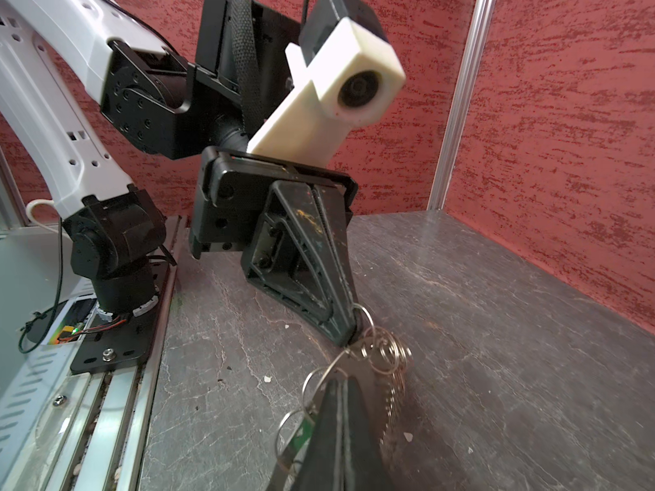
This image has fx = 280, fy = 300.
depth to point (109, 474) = 23.9 cm
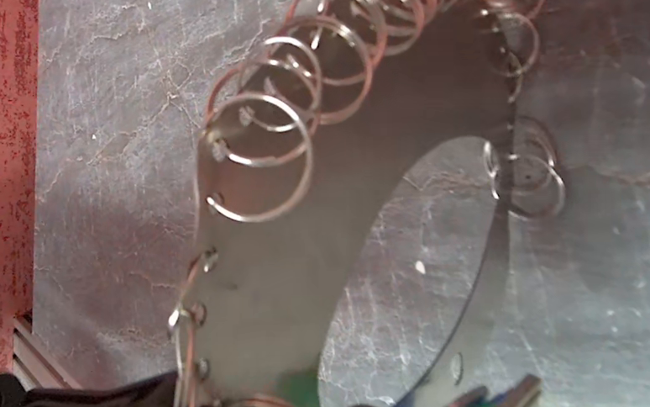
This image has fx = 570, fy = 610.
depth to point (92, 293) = 49.2 cm
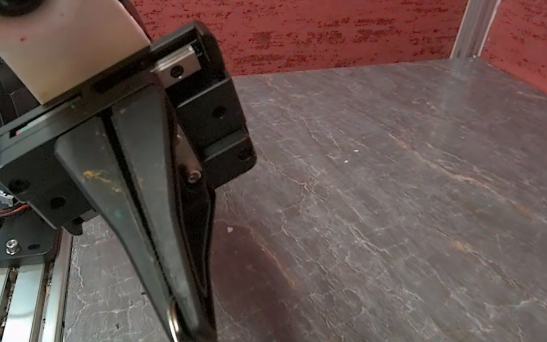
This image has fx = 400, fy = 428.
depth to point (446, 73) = 75.6 cm
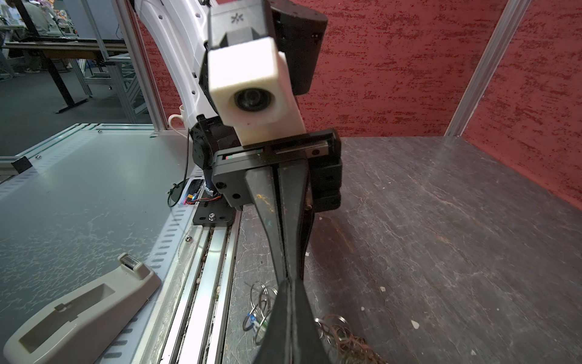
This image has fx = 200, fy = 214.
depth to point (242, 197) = 17.2 cm
